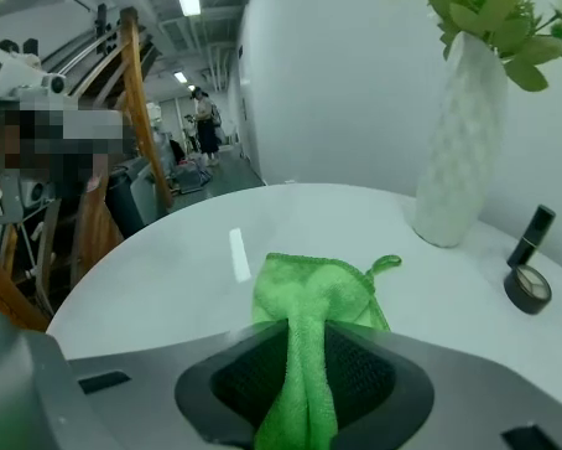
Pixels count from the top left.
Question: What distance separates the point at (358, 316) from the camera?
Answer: approximately 10.6 centimeters

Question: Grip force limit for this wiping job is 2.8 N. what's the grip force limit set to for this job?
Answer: 2.8 N

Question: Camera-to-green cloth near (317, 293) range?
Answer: approximately 10.7 centimeters

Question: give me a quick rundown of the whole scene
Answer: A gripper is holding a green cloth over a round white table. A textured white vase with green leaves stands on the table, near a small black tube and a round black item. Behind it there's a white wall, and a corridor on the left with wooden beams, equipment and someone standing in the distance.

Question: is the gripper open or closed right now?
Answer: Closed on something

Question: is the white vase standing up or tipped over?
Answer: Standing upright

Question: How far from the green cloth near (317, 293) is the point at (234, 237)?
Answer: approximately 14.4 centimeters

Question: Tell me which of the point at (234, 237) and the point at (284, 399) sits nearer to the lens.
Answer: the point at (284, 399)

